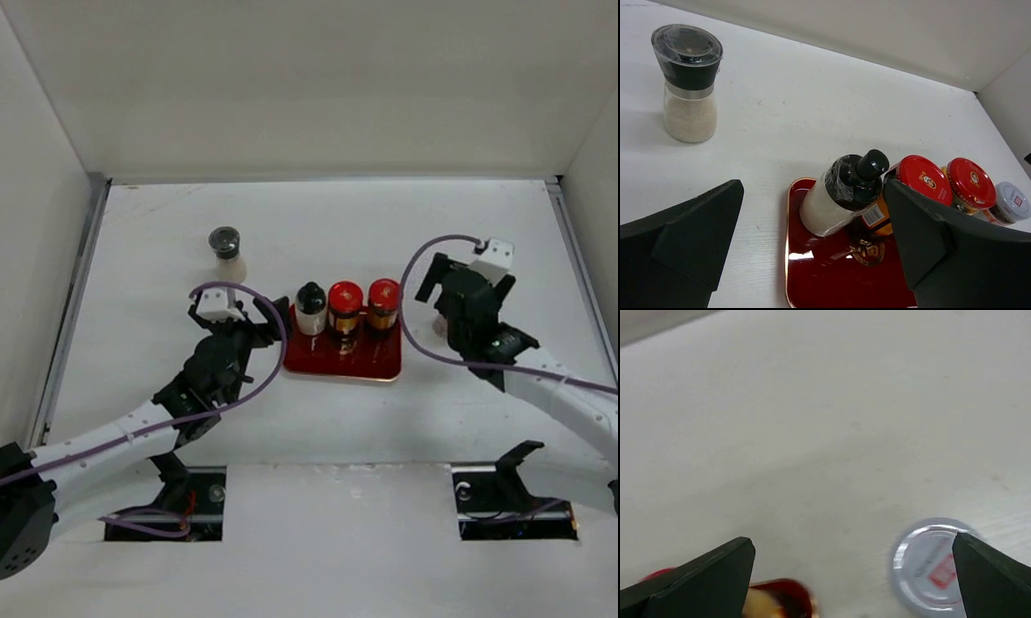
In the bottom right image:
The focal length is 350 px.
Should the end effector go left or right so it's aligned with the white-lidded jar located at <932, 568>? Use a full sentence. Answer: To grasp the white-lidded jar located at <932, 568>, the jaws have to slide right.
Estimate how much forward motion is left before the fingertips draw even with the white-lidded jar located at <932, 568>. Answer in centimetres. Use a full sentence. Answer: Projected onto the approach axis, the distance from the fingertips to the white-lidded jar located at <932, 568> comes to 2 cm.
